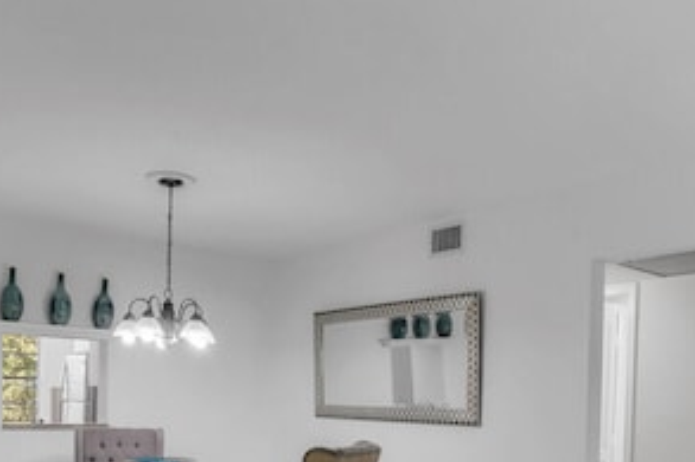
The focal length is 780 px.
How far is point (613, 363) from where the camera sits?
19.1 feet

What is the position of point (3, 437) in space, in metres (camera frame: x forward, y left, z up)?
(5.01, 2.25, -1.35)

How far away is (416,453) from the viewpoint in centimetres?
488

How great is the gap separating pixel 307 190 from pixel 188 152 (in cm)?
85

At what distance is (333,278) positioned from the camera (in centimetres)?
579

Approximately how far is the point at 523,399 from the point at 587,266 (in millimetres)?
821

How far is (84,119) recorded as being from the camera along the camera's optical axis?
10.6 ft

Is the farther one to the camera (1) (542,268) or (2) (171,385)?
(2) (171,385)

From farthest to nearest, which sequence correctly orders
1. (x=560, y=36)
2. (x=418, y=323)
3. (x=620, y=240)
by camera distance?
(x=418, y=323) > (x=620, y=240) > (x=560, y=36)

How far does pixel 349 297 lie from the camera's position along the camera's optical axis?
5.59m

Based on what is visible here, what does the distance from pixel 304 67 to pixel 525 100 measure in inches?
33.9

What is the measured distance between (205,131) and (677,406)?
3284 millimetres

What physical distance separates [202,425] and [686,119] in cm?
416

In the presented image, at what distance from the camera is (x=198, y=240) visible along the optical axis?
5.77 metres

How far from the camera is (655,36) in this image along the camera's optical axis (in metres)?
2.44

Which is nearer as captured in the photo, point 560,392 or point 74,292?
point 560,392

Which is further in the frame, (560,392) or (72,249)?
(72,249)

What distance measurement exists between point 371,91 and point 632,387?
3.08 meters

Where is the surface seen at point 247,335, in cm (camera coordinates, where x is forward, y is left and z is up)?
(628, 81, -85)

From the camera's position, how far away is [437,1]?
2.23 meters

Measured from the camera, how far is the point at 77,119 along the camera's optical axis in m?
3.24

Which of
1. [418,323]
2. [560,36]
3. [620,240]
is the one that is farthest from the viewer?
[418,323]

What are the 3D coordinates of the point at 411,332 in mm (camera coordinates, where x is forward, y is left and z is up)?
(4995, -411, -663)
